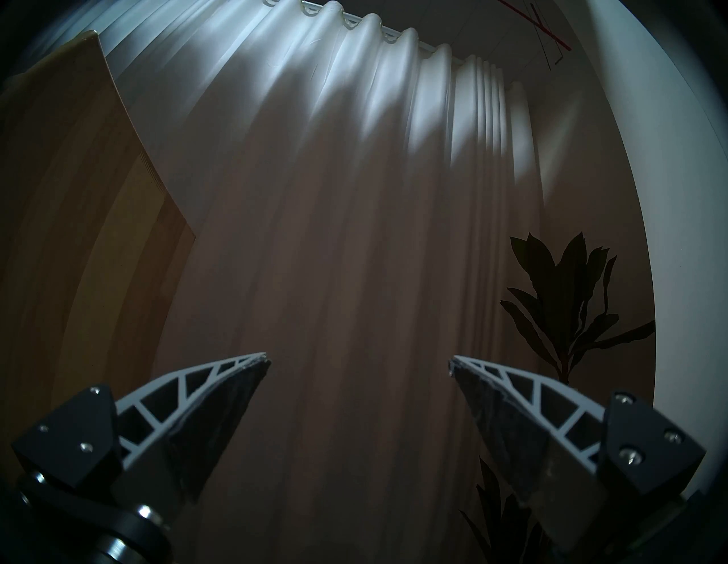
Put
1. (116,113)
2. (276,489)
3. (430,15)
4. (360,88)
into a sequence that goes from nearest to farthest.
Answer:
(116,113) < (276,489) < (360,88) < (430,15)

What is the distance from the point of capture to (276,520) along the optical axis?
27.93 inches

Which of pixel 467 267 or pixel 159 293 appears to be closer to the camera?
pixel 159 293

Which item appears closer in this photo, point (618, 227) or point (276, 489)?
point (276, 489)

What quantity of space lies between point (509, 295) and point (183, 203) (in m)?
1.29

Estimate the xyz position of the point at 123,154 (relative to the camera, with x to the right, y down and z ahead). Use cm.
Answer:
(-15.8, -8.4, 15.6)

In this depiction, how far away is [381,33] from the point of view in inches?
53.24

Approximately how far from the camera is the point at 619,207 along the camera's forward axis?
38.40 inches

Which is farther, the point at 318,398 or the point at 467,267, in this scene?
the point at 467,267

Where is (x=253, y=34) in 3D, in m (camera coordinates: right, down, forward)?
(-0.500, -1.150, 1.093)

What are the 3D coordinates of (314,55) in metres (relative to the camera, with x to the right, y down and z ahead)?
(-0.214, -1.049, 1.163)

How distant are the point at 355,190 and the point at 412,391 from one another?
2.455 ft

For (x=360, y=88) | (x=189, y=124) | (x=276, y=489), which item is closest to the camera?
(x=276, y=489)

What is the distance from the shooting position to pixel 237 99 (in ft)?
3.37

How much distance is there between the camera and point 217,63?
3.531 ft

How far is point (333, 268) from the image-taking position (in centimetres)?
94.4

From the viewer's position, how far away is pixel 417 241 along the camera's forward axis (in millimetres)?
1039

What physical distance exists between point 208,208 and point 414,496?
1188 millimetres

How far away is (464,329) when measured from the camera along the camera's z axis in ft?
3.28

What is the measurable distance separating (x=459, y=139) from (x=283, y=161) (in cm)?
83.2

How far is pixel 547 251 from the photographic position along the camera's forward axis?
0.83 metres

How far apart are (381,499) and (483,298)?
793mm

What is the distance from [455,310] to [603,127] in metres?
1.23
